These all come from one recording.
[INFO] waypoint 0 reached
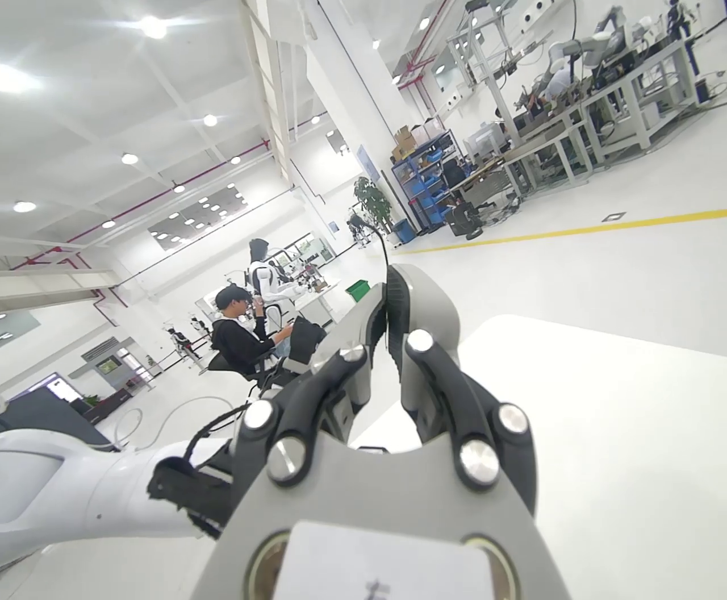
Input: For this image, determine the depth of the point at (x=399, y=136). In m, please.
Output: 4.65
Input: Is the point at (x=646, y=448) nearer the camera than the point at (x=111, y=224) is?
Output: yes
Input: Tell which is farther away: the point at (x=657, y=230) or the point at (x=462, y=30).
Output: point at (x=462, y=30)
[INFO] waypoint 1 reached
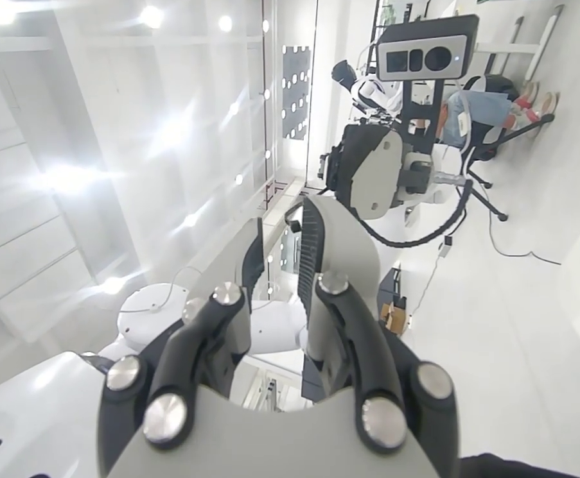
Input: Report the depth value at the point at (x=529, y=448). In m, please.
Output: 1.52
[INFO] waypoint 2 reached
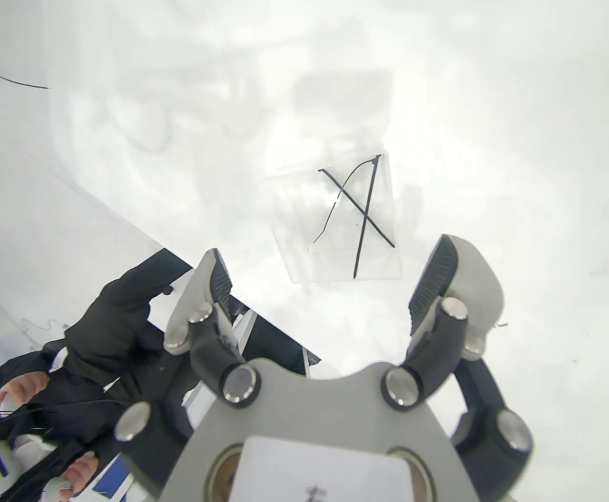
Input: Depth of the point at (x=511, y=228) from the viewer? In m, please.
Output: 0.16
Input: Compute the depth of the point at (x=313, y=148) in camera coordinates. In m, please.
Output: 0.17
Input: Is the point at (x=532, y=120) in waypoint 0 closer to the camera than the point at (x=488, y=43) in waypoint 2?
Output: no
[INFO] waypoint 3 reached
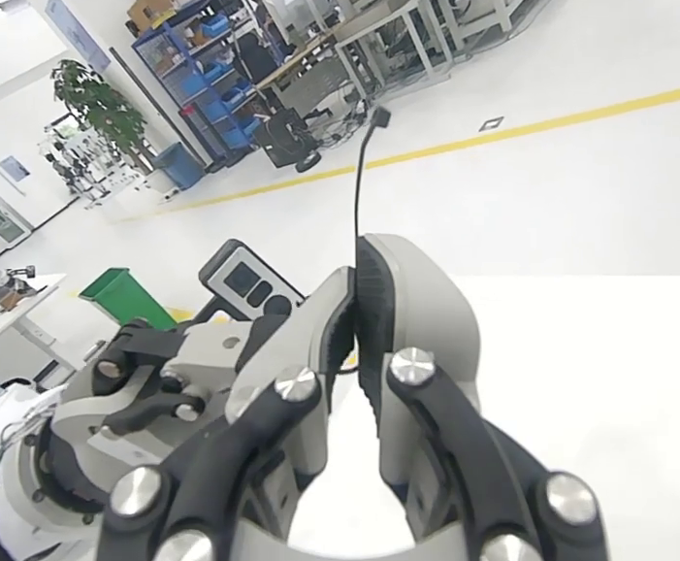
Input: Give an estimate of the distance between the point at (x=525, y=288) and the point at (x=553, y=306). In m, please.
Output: 0.05
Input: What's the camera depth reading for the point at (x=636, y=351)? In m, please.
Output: 0.39
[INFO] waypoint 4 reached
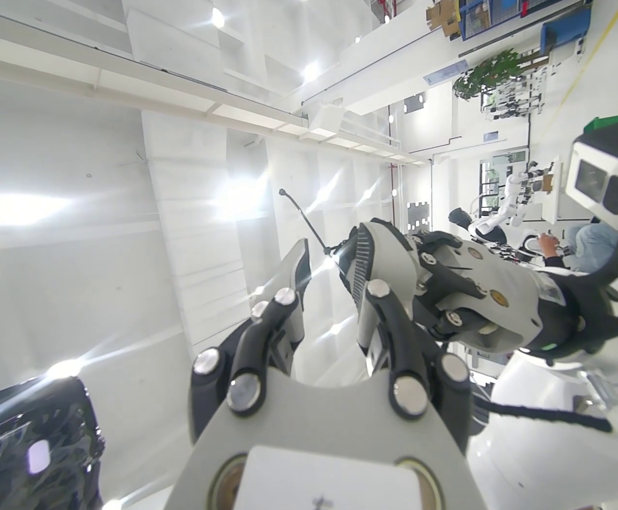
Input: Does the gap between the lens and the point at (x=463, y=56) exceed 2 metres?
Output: yes
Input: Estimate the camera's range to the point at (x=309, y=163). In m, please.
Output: 6.00
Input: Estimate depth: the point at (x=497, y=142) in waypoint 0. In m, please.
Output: 3.79
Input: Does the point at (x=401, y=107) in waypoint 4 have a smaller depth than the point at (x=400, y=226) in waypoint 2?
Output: no
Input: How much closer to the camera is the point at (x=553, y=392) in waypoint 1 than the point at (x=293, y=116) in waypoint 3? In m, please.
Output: 2.37
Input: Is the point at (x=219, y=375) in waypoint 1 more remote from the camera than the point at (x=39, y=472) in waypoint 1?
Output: no
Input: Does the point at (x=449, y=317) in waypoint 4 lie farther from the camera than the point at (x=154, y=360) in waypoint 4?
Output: no
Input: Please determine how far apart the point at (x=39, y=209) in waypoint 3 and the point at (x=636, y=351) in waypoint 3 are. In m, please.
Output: 7.46
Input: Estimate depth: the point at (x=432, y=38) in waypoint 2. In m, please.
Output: 0.12
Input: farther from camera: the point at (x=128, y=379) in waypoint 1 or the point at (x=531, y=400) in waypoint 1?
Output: point at (x=531, y=400) in waypoint 1
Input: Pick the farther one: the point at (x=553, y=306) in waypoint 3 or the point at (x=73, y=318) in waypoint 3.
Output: point at (x=73, y=318) in waypoint 3
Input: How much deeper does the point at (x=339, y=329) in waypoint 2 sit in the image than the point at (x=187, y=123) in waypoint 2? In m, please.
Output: 0.08
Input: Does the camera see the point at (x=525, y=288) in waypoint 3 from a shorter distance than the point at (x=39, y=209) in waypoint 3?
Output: yes
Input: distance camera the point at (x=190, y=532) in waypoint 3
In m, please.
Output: 0.06
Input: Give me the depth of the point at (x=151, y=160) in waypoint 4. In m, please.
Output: 4.31
